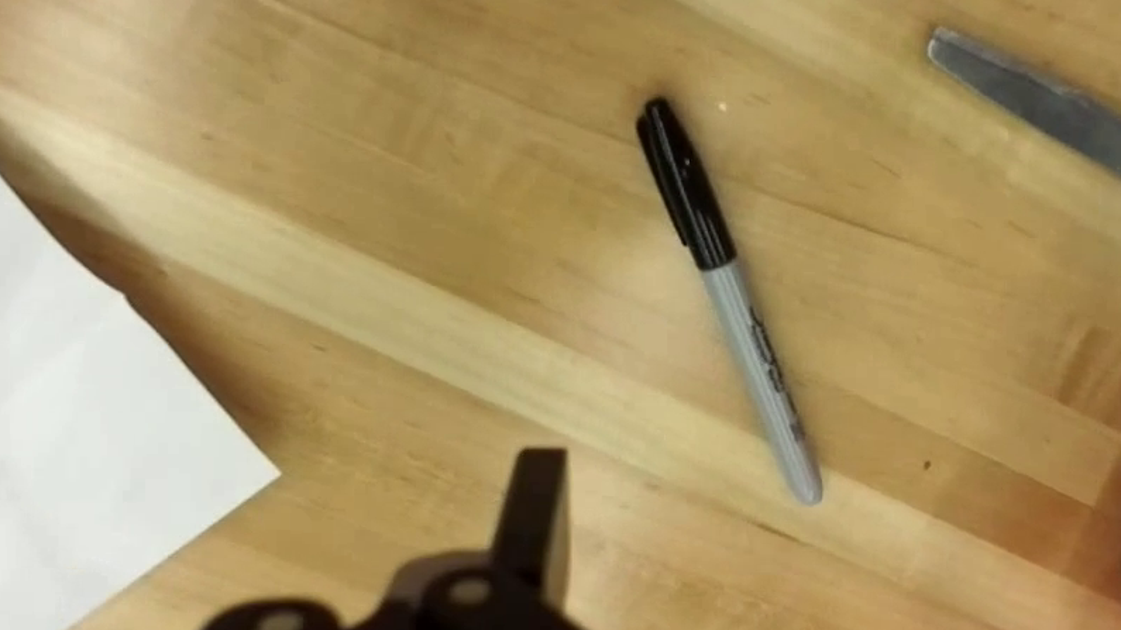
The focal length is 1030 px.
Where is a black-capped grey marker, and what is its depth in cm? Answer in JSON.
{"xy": [750, 320], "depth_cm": 31.3}
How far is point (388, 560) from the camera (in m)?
0.34
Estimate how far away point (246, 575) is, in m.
0.34
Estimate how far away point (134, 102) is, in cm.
29.1
